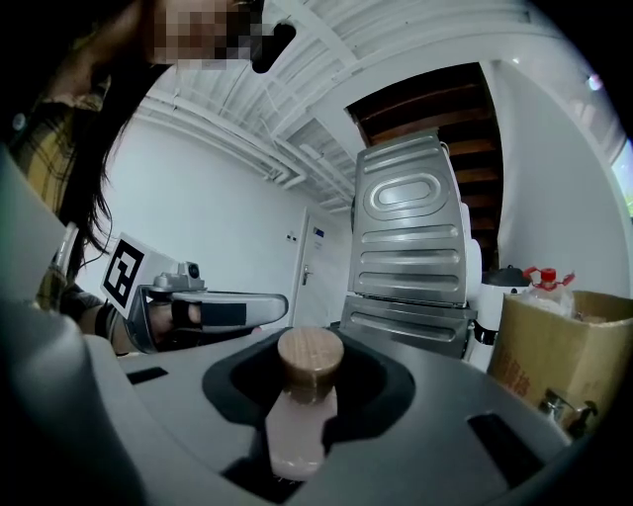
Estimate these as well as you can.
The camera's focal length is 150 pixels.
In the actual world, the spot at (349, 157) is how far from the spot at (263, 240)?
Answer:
1.62 m
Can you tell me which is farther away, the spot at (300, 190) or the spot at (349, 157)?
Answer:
The spot at (300, 190)
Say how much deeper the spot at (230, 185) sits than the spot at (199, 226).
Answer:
0.23 m
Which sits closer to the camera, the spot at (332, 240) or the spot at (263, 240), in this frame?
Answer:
The spot at (263, 240)
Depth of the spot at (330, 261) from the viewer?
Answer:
2.83 m
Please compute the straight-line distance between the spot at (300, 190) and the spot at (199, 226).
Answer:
1.61 m
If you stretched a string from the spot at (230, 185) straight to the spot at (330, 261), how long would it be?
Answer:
2.07 m
